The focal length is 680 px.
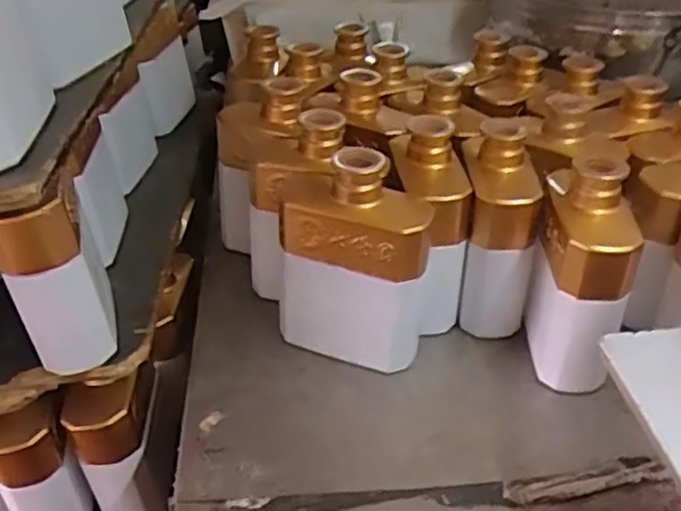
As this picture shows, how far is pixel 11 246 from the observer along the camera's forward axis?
454mm

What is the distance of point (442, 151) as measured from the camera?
0.514 m

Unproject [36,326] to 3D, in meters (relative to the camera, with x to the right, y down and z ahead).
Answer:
(-0.217, 0.050, 0.492)

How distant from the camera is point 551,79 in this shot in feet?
2.098

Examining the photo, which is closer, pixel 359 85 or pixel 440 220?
pixel 440 220

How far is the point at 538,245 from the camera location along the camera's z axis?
51.1 centimetres

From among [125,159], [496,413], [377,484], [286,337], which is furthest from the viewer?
[125,159]

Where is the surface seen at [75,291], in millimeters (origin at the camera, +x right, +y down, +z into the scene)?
(-186, 25, 485)

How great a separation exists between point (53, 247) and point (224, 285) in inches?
7.69

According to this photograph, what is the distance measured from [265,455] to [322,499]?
5.4 centimetres

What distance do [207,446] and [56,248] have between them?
0.556ft

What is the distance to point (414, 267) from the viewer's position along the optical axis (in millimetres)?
475

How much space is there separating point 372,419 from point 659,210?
0.263m

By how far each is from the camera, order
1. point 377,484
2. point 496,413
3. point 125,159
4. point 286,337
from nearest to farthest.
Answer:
point 377,484 < point 496,413 < point 286,337 < point 125,159

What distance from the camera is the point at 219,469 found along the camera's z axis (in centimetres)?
45.9

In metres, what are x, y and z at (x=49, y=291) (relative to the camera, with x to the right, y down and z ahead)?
(-0.202, 0.025, 0.479)

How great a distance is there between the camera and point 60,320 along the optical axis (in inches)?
19.35

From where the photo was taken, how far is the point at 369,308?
531 millimetres

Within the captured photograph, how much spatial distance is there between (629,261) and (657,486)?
14.9cm

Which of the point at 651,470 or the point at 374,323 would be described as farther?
the point at 374,323

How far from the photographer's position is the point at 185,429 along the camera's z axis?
494mm

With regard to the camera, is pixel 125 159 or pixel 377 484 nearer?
pixel 377 484

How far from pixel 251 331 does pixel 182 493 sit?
0.169 meters
